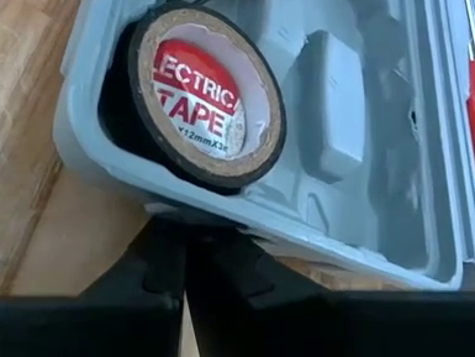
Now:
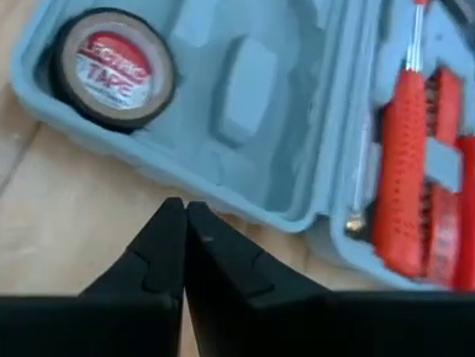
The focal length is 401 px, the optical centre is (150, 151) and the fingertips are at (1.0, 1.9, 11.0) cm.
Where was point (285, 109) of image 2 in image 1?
[371, 122]
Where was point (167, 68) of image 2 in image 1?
[270, 88]
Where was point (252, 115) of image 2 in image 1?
[354, 139]
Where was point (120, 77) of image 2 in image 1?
[207, 106]
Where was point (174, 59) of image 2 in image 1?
[272, 74]
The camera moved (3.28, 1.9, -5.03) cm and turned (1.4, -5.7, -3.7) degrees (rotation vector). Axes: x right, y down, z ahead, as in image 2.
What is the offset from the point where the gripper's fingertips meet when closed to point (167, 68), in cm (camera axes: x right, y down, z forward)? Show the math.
In image 1: (270, 88)
Lens distortion: small
Corrected for the turn = (270, 88) rotated by (-1.4, 5.7, 3.7) degrees = (318, 105)
Parallax in x = 318 - 167 = 151 px
Pixels from centre = 318 - 150 = 168 px
Depth = (focal length · move right - pixels from centre · move ahead) / parallax = (401 · 3.28 - 168 · (-5.03)) / 151 = (1315.28 - (-845.04)) / 151 = 2160.32 / 151 = 14.3 cm
Right of the camera = (x - centre x) · depth / focal length = (167 - 150) · 14.3 / 401 = 0.6 cm
Down from the camera = (y - centre y) · depth / focal length = (68 - 151) · 14.3 / 401 = -3.0 cm
From the fingertips = (right, down, depth) - fingertips = (0.6, -3.0, 14.3) - (1.0, 1.9, 11.0) = (-0.4, -4.9, 3.3) cm
Between the fingers? no
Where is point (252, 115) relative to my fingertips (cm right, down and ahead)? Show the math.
In image 1: (354, 139)
Lens distortion: small
Corrected for the turn = (354, 139) rotated by (-1.4, 5.7, 3.7) degrees = (407, 164)
Parallax in x = 407 - 252 = 155 px
Pixels from centre = 407 - 150 = 257 px
Depth = (focal length · move right - pixels from centre · move ahead) / parallax = (401 · 3.28 - 257 · (-5.03)) / 155 = (1315.28 - (-1292.71)) / 155 = 2607.99 / 155 = 16.8 cm
Right of the camera = (x - centre x) · depth / focal length = (252 - 150) · 16.8 / 401 = 4.3 cm
Down from the camera = (y - centre y) · depth / focal length = (115 - 151) · 16.8 / 401 = -1.5 cm
From the fingertips = (right, down, depth) - fingertips = (4.3, -1.5, 16.8) - (1.0, 1.9, 11.0) = (3.3, -3.4, 5.8) cm
Between the fingers? no
